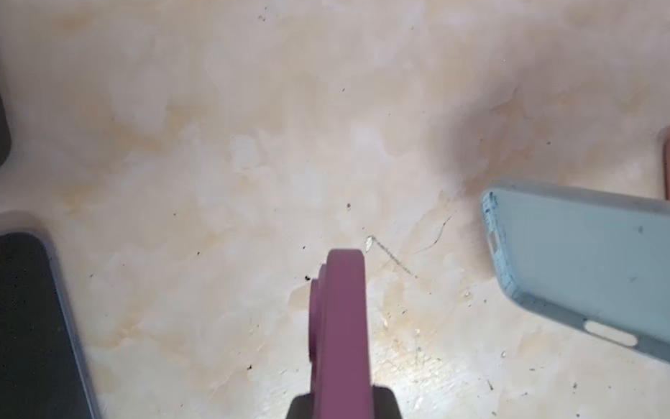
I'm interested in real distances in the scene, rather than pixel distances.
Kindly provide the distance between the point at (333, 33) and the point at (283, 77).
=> 0.036m
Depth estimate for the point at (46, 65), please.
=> 0.204m
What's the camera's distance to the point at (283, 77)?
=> 0.237m
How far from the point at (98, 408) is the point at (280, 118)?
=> 0.143m
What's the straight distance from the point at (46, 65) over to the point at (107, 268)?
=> 0.087m
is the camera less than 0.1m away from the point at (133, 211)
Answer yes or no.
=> no
